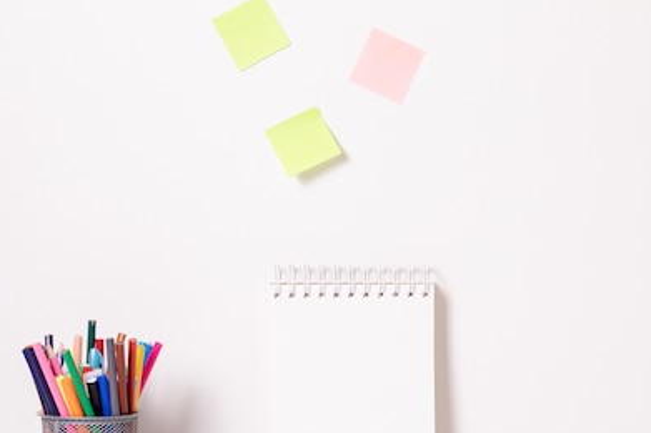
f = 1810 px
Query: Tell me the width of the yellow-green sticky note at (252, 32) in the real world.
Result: 0.06 m
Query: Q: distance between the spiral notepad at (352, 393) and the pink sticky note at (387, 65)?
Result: 0.29 m
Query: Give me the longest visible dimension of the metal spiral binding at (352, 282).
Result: 0.14 m
